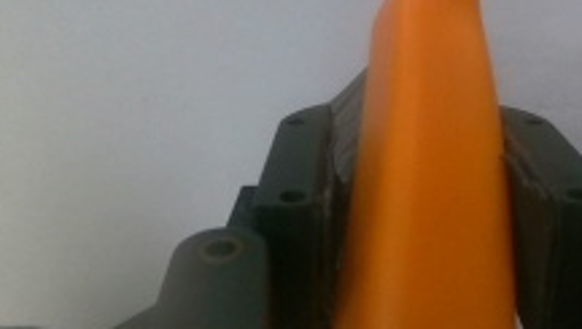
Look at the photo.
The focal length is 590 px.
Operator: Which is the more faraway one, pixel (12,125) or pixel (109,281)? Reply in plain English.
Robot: Comparing pixel (109,281) and pixel (12,125), the more distant object is pixel (12,125).
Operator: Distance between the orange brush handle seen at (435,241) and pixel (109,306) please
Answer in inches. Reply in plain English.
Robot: Between the orange brush handle seen at (435,241) and pixel (109,306), the distance is 4.2in.
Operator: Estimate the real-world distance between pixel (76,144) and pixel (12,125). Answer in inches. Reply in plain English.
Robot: Measured point to point, pixel (76,144) and pixel (12,125) are 1.2in apart.
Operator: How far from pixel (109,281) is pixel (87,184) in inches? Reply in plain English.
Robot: Taking depth into account, pixel (87,184) and pixel (109,281) are 1.5in apart.
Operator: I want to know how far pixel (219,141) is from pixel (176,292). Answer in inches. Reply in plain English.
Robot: As the crow flies, pixel (219,141) to pixel (176,292) is 4.9in.
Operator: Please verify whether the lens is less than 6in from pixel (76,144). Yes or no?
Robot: no
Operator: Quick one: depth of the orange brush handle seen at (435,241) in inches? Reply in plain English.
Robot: The orange brush handle seen at (435,241) sits 3.1in from the camera.
